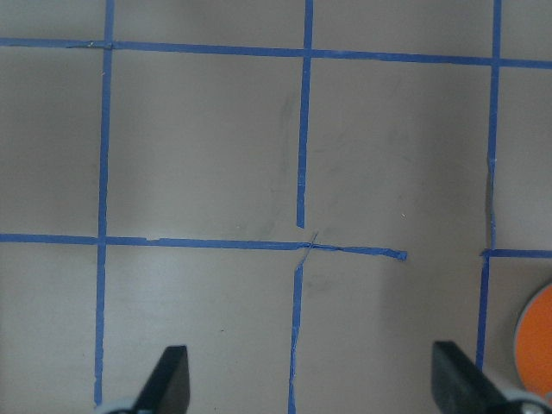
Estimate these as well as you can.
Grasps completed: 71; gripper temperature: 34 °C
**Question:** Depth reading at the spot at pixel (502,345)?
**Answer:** Estimated at 51.2 cm.

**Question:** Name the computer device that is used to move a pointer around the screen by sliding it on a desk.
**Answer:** A mouse.

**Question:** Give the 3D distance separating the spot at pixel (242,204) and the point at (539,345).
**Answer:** Straight line: 40.3 cm.

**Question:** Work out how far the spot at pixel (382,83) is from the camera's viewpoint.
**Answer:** About 49.5 cm from the camera.

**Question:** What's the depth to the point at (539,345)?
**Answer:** That's 48.7 cm.

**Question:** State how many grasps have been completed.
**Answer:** 71 grasps have been completed.

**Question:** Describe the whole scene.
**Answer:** The view looks down on a plain grey surface divided into a rough grid by blue lines, some of which have gaps or crooked ends. Two dark gripper tips poke in from the bottom edge, and a rounded orange object is partly visible at the lower right. Most of the surface is otherwise empty.

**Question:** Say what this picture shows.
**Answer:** A grey surface marked with a grid of blue lines is seen from above, with dark gripper tips at the bottom edge and part of a round orange object at the right.

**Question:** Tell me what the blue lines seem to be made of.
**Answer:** They seem to be made of strips of adhesive tape.

